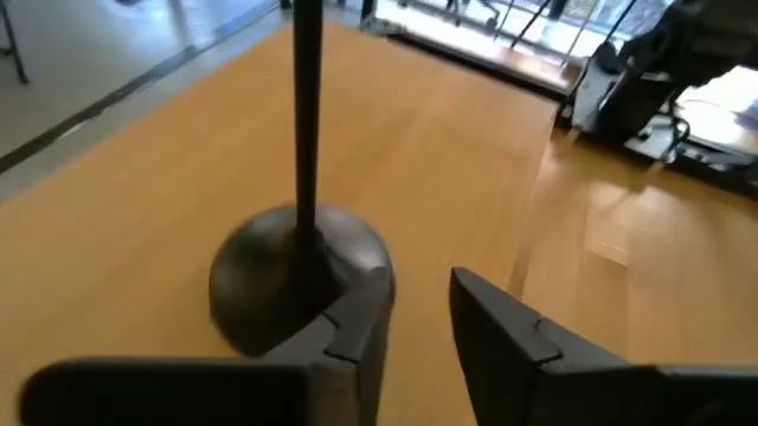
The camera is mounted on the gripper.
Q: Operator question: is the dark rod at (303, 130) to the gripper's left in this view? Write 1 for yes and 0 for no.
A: 1
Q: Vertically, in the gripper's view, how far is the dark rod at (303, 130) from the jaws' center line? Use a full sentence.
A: For the arm to point straight at the dark rod at (303, 130), its up/down shift in the gripper's own frame is 44 millimetres up.
